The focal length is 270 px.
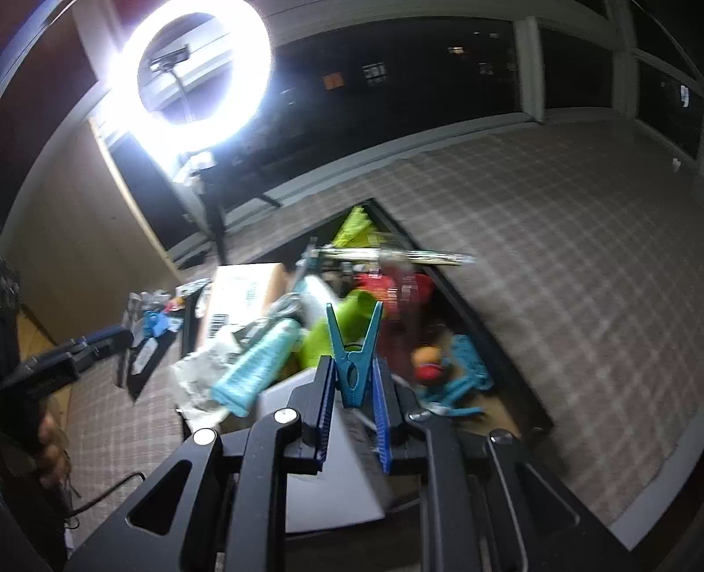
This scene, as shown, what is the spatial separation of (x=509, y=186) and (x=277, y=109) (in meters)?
0.459

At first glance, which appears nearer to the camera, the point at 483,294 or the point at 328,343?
the point at 328,343

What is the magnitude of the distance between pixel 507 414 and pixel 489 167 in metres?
0.430

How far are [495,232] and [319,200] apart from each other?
12.68 inches

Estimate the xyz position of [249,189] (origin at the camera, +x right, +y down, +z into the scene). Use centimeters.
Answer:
(-22.5, -22.5, 53.2)

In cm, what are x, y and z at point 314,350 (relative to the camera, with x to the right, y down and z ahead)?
(-3.2, 5.0, 22.8)

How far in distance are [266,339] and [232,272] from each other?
0.110 metres

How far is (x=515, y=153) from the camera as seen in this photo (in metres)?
0.436

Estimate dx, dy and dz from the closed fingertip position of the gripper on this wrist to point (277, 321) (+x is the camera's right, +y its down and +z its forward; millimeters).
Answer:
(-70, -10, 112)

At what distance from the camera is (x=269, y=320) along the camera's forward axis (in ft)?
0.798

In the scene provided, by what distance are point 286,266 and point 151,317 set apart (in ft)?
0.965

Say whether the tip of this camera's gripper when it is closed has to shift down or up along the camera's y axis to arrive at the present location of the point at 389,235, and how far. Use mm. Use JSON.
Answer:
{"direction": "up", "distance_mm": 97}

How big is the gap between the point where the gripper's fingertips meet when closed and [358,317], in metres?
0.056

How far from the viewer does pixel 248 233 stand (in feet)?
1.646

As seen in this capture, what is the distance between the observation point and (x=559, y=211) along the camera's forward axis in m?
0.316

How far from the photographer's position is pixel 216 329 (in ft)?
0.828

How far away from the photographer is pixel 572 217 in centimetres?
30.2

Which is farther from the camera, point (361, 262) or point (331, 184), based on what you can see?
point (331, 184)

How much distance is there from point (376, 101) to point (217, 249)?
0.440 metres

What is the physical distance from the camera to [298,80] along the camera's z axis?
0.403m

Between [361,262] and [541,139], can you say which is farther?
[541,139]

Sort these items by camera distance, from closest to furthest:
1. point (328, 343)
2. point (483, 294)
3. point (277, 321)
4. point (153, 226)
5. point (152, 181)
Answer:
point (328, 343) < point (277, 321) < point (483, 294) < point (152, 181) < point (153, 226)

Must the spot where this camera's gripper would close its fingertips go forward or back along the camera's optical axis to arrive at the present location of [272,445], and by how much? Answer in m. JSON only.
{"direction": "back", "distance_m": 0.066}

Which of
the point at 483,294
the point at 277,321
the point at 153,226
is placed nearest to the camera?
the point at 277,321

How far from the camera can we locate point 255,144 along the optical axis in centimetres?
47.2

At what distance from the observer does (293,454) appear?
0.215 ft

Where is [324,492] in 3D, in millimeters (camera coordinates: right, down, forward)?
(-20, 144, 156)
